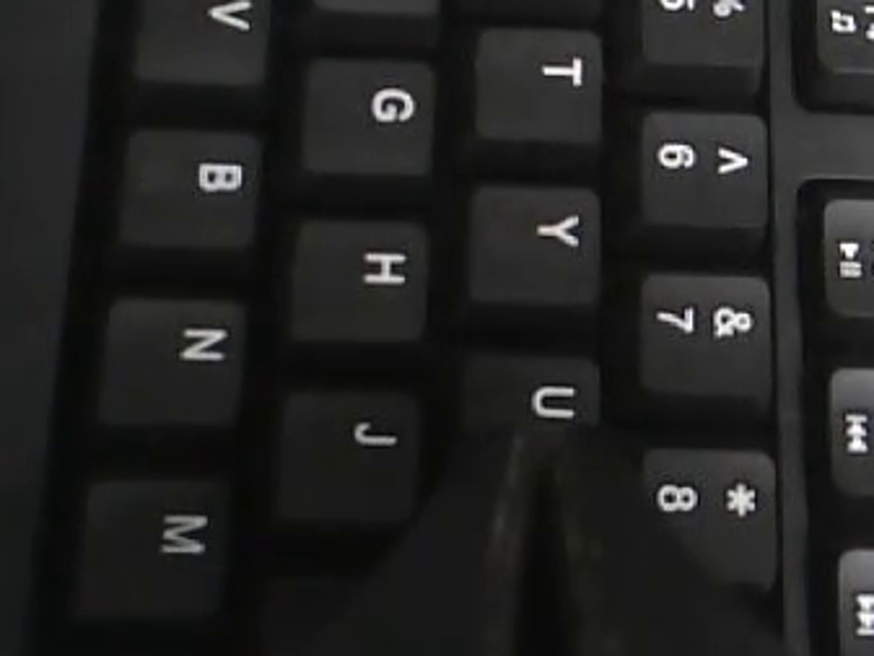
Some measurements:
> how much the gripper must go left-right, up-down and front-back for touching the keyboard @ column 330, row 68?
left: 23 millimeters; up: 40 millimeters; forward: 43 millimeters
